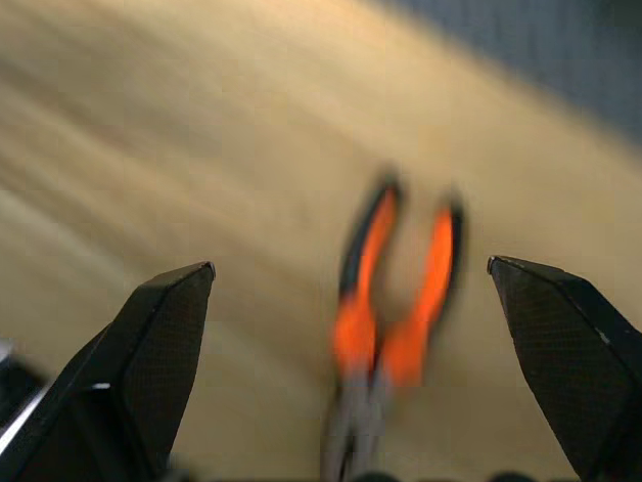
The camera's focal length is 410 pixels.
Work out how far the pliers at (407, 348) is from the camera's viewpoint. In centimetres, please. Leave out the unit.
17.8
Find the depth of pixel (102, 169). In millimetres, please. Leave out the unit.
198
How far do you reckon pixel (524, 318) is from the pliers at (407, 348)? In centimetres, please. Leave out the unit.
9.4
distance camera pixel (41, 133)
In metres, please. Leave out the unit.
0.199
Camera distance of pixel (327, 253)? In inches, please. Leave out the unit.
8.0
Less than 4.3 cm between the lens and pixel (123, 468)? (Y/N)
N.
